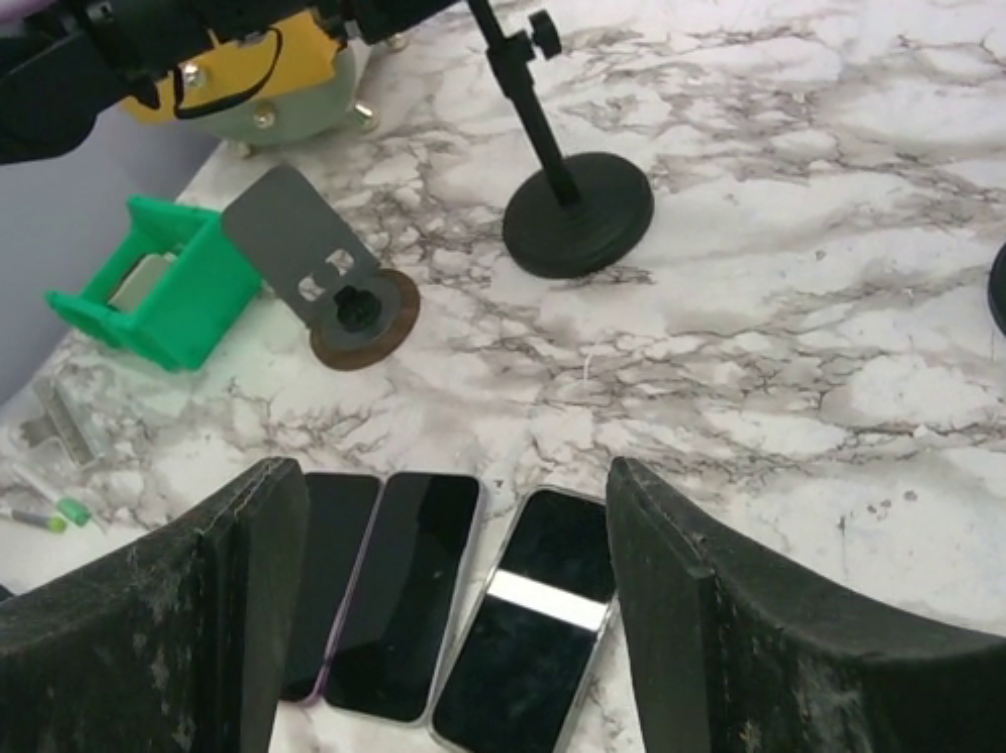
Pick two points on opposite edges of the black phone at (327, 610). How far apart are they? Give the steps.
Real size ≈ 13.8 cm
Edges: (318, 694), (344, 476)
Size in the image = √((344 − 318)² + (694 − 476)²) = 220 px
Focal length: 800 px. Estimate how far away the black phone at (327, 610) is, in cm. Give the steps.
Distance from the camera = focal length × real size ÷ size in the image = 800 × 13.8 ÷ 220 = 50.2 cm
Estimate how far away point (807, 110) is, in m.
0.561
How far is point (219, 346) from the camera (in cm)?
67.0
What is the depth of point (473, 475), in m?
0.498
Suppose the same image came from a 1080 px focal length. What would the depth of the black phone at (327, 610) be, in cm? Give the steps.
Distance from the camera = focal length × real size ÷ size in the image = 1080 × 13.8 ÷ 220 = 67.7 cm
